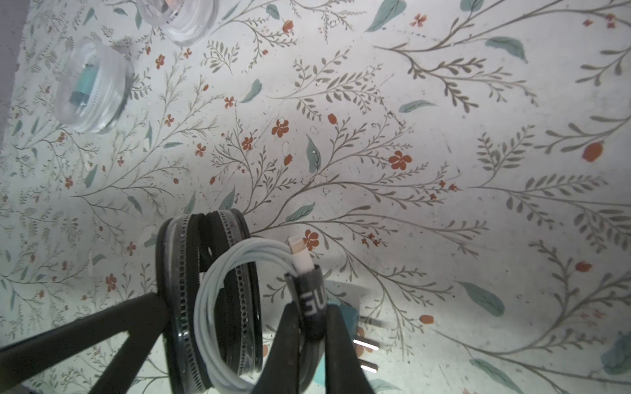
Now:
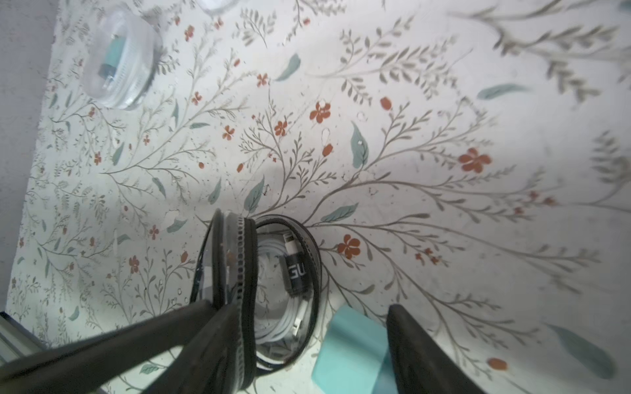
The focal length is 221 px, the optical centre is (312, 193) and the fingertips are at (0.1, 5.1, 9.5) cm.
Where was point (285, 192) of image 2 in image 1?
[254, 199]
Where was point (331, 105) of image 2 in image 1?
[288, 122]
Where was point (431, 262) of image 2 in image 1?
[373, 244]
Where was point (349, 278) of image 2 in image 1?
[311, 266]
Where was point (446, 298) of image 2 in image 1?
[387, 272]
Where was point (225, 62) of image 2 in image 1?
[195, 87]
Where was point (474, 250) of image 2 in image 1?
[404, 230]
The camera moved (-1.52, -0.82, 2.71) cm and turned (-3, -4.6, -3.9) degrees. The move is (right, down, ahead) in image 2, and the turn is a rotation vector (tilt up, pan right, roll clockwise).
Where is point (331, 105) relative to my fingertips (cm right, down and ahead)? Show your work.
Match in image 1: (288, 122)
Lens distortion: small
Without the rotation = (288, 122) rotated by (3, 4.6, 3.9) degrees = (311, 108)
Disparity in x = 311 - 331 = -20 px
Pixels from centre = 311 - 312 = -1 px
Depth = (focal length × move right - pixels from centre × move ahead) / disparity = (221 × (-1.52) - (-1) × 2.71) / (-20) = (-335.92 - (-2.71)) / (-20) = -333.21 / (-20) = 16.7 cm
Right of the camera ≈ 1.4 cm
Down from the camera ≈ -6.2 cm
Offset = (right, down, depth) - fingertips = (1.4, -6.2, 16.7) - (0.1, 5.1, 9.5) = (1.3, -11.3, 7.2) cm
Between the fingers? no
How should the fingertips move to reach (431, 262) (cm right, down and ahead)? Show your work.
Match in image 1: (373, 244)
Lens distortion: small
Without the rotation = (373, 244) rotated by (3, 4.6, 3.9) degrees = (388, 238)
Disparity in x = 388 - 431 = -43 px
Pixels from centre = 388 - 312 = 76 px
Depth = (focal length × move right - pixels from centre × move ahead) / disparity = (221 × (-1.52) - 76 × 2.71) / (-43) = (-335.92 - 205.96) / (-43) = -541.88 / (-43) = 12.6 cm
Right of the camera ≈ 6.8 cm
Down from the camera ≈ 3.7 cm
Offset = (right, down, depth) - fingertips = (6.8, 3.7, 12.6) - (0.1, 5.1, 9.5) = (6.7, -1.4, 3.1) cm
Between the fingers? no
